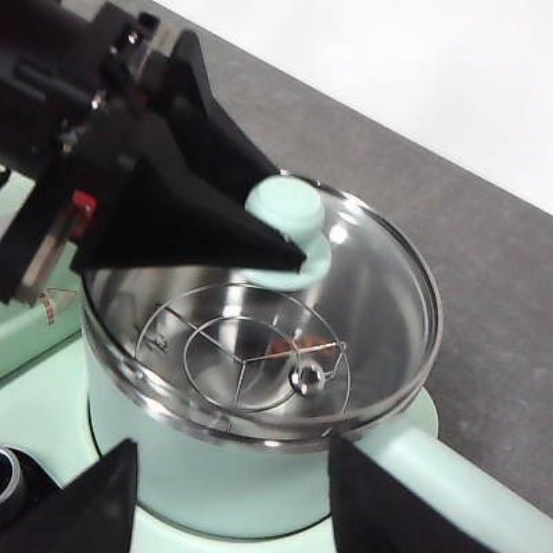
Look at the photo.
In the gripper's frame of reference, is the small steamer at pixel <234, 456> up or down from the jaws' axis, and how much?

61 millimetres down

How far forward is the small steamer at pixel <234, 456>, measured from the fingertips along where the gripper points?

89 millimetres

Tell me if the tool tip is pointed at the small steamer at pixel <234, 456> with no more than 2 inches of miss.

no

